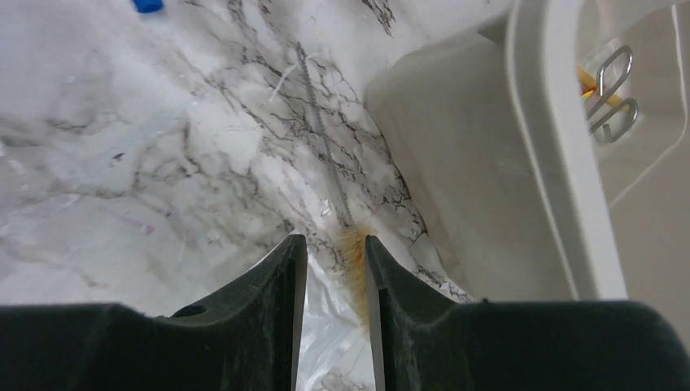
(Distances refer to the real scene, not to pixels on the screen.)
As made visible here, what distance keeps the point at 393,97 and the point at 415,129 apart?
0.074 ft

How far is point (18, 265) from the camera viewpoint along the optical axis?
16.4 cm

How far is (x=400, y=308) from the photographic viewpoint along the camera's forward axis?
72 mm

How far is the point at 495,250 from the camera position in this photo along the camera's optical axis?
0.545 ft

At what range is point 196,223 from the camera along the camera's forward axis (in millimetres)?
193

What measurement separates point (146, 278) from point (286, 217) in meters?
0.082

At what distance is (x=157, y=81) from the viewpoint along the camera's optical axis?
0.174m

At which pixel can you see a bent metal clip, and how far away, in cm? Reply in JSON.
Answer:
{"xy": [615, 87], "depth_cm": 30.3}

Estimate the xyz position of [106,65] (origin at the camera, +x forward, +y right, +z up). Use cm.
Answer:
(16.4, -11.4, 6.2)

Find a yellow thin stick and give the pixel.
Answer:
[587,81]

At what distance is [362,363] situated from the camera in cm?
25.6

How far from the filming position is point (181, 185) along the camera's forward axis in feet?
0.613

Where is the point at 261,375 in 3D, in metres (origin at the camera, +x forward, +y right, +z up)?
(0.074, -0.018, -0.037)

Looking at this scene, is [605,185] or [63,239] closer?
[63,239]

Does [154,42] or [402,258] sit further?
[402,258]

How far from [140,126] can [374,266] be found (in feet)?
0.465

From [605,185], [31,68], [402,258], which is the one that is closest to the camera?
[31,68]

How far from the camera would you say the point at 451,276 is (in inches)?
10.47

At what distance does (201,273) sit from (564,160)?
18.3cm
